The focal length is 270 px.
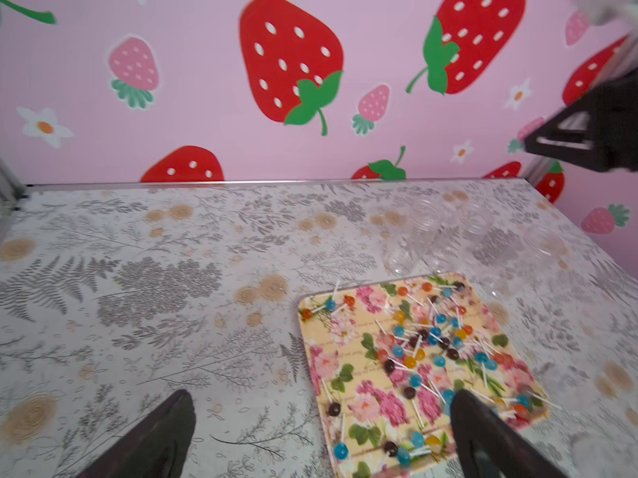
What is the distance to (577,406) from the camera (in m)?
0.341

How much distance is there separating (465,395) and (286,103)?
0.482 metres

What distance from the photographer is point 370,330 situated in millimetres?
371

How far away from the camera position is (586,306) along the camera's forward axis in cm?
45.4

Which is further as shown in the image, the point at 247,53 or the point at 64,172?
the point at 64,172

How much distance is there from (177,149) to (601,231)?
3.070 feet

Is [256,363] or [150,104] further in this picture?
[150,104]

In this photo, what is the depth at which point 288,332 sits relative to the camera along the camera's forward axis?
1.181 ft

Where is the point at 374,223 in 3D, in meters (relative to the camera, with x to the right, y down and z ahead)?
(0.108, -0.026, 0.519)

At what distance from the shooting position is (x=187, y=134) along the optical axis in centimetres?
46.1

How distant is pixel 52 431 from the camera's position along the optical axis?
10.48 inches

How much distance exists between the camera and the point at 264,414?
29.6 centimetres

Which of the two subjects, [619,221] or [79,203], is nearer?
[79,203]

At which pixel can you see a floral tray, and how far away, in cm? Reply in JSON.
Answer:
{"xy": [324, 372], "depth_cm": 32.8}

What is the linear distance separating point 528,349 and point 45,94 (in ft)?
2.506

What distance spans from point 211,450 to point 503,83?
2.522 ft

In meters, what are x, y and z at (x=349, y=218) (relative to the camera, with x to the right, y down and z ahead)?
(0.060, -0.037, 0.521)

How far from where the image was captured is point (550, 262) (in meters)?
0.512
